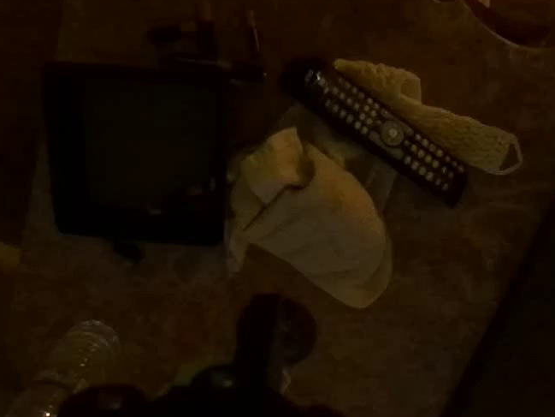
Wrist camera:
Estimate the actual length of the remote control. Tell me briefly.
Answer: 209 millimetres or so.
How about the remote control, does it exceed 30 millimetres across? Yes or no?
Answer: yes
